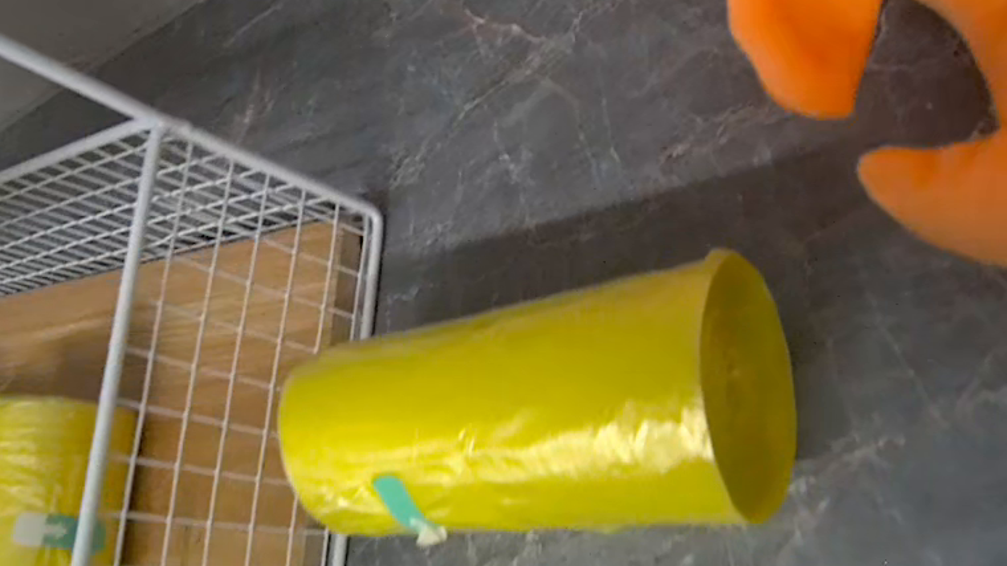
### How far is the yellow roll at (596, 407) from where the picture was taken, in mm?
182 millimeters

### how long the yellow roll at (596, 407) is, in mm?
128 millimeters

